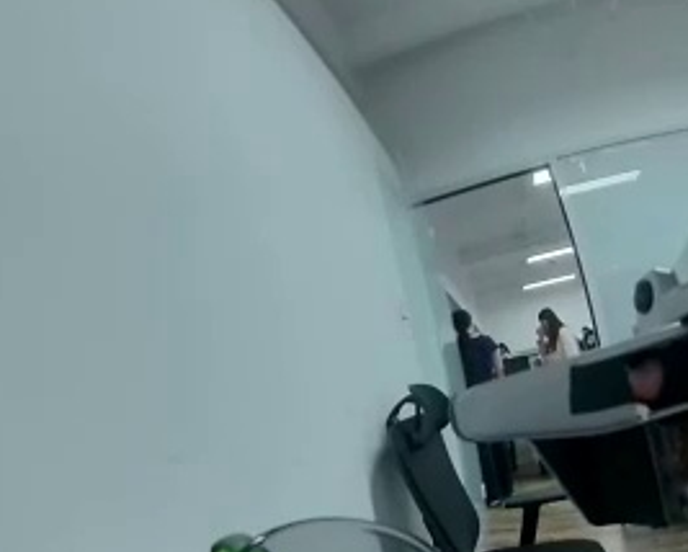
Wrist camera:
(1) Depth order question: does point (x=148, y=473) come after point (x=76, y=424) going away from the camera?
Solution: Yep.
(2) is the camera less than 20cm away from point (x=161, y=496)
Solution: Nope.
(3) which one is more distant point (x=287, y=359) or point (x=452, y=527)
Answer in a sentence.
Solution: It's point (x=452, y=527).
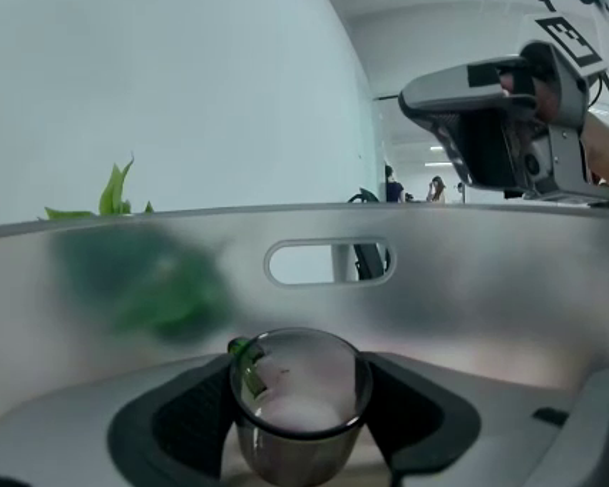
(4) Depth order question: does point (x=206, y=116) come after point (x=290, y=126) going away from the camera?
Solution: Nope.
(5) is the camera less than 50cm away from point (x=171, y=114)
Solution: Yep.
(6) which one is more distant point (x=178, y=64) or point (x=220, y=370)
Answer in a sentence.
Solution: It's point (x=178, y=64).
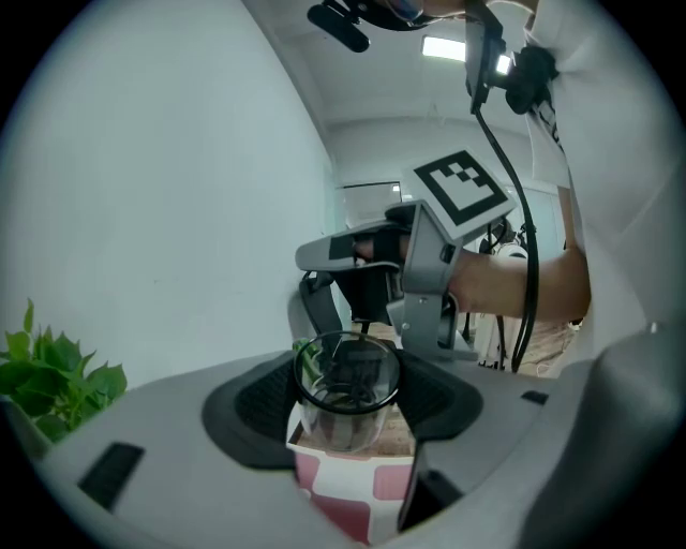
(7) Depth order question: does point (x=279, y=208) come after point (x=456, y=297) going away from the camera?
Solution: Yep.
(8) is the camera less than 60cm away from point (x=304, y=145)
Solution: Nope.
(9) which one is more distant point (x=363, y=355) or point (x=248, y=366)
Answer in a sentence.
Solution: It's point (x=363, y=355).
